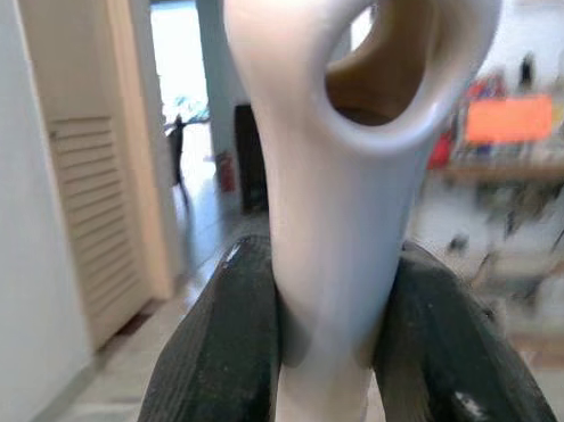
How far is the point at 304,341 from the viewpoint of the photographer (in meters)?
0.080

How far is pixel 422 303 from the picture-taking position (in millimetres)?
69

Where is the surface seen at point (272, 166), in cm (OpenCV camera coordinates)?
(-0.1, -0.6, 6.5)

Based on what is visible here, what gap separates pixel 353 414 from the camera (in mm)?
99

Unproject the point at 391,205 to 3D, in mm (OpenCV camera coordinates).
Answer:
(15, -1, 64)

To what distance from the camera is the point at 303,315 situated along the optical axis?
0.076 meters

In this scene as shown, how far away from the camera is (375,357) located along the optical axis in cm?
8.6

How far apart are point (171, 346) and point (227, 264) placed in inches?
0.65

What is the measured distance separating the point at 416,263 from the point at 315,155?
0.098ft

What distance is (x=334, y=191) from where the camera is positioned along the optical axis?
62 mm

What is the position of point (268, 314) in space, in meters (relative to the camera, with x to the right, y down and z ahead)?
(-0.002, 0.015, 0.067)

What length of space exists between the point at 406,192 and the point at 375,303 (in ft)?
0.065

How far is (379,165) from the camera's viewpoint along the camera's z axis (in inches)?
2.35

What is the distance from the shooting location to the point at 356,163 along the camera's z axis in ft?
0.194

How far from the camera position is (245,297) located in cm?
6.8
